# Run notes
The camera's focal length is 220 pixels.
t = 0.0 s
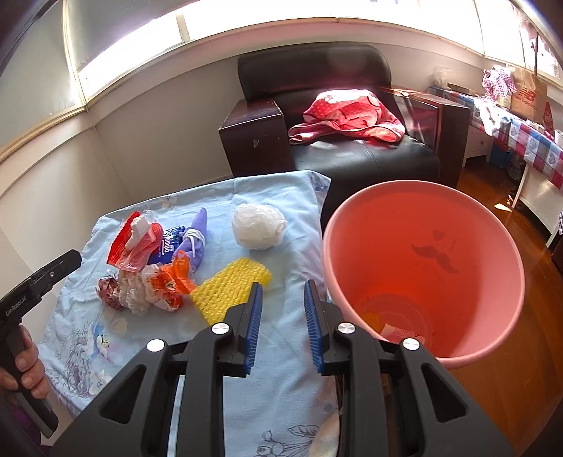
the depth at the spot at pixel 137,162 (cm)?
From the lens, the spot at pixel 137,162 is about 112.5 centimetres away.
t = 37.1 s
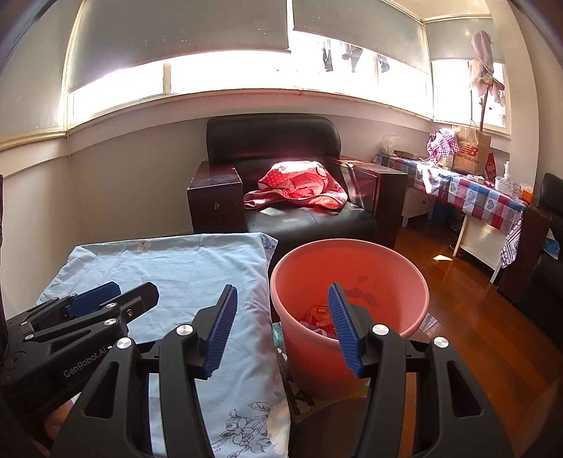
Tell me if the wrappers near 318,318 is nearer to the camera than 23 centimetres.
no
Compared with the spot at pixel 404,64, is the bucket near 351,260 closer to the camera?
yes
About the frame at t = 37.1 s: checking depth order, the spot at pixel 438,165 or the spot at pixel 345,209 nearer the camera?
Of the spot at pixel 438,165 and the spot at pixel 345,209, the one in front from the camera's view is the spot at pixel 345,209.
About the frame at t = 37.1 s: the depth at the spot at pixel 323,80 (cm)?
Looking through the camera, the spot at pixel 323,80 is about 126.0 centimetres away.
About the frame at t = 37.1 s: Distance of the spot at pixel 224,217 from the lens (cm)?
From the lens, the spot at pixel 224,217 is about 68.9 centimetres away.
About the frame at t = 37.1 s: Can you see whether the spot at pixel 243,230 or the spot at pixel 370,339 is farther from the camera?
Between the spot at pixel 243,230 and the spot at pixel 370,339, the more distant from the lens is the spot at pixel 243,230.
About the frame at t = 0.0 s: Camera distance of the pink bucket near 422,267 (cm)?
From the lens, the pink bucket near 422,267 is about 29.5 centimetres away.
